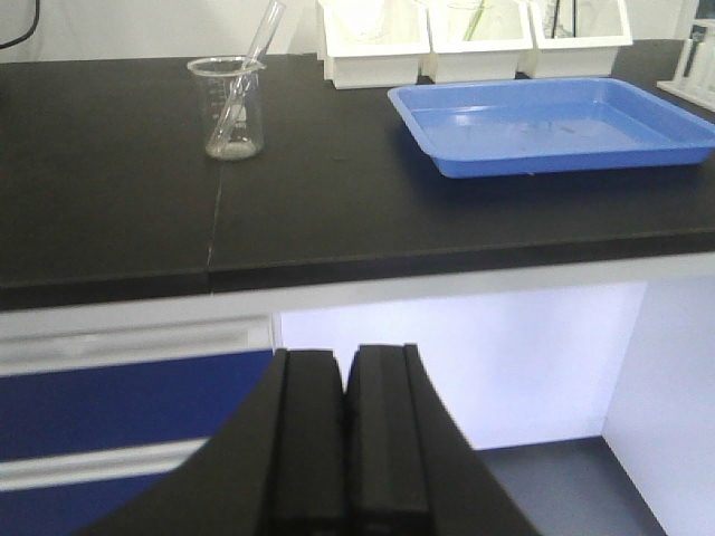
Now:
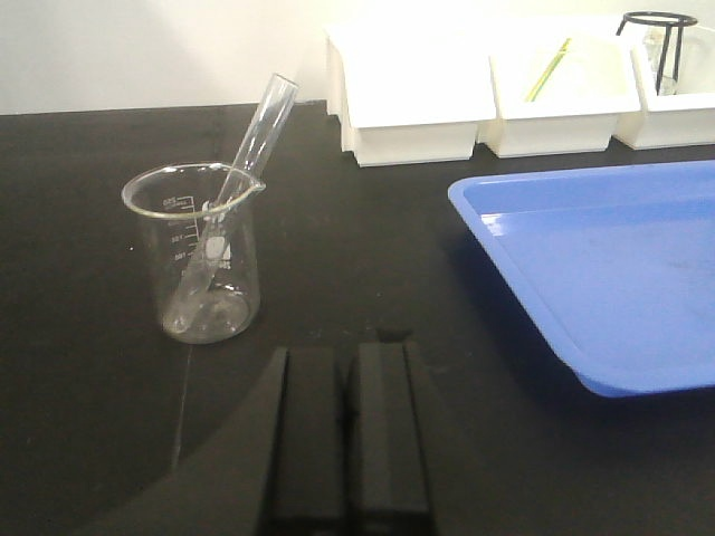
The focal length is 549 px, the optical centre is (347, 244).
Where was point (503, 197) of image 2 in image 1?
[426, 98]
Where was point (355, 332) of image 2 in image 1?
[319, 157]
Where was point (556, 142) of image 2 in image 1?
[476, 73]
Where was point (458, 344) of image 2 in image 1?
[378, 162]
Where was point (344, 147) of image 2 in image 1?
[326, 77]
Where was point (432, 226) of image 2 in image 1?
[378, 116]
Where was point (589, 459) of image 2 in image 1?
[434, 197]
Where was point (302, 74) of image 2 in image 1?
[299, 32]
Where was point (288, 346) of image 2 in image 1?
[279, 162]
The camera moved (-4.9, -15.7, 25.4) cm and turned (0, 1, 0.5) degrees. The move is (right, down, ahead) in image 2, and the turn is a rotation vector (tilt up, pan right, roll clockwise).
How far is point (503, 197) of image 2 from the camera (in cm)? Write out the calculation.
Same point in image 1: (426, 98)
Lens distortion: small
Corrected for the turn = (426, 98) rotated by (0, -1, -0.5) degrees = (415, 98)
Disparity in y = 98 - 197 = -99 px
Pixels from centre = 98 - 244 = -146 px
Depth = (focal length * move down - pixels from centre * move ahead) / disparity = (549 * (-15.7) - (-146) * 25.4) / (-99) = (-8619.3 - (-3708.4)) / (-99) = -4910.9 / (-99) = 49.6 cm
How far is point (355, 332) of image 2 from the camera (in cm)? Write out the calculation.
Same point in image 1: (319, 157)
Lens distortion: small
Corrected for the turn = (319, 157) rotated by (0, -1, -0.5) degrees = (309, 157)
Disparity in y = 157 - 332 = -175 px
Pixels from centre = 157 - 244 = -87 px
Depth = (focal length * move down - pixels from centre * move ahead) / disparity = (549 * (-15.7) - (-87) * 25.4) / (-175) = (-8619.3 - (-2209.8)) / (-175) = -6409.5 / (-175) = 36.6 cm
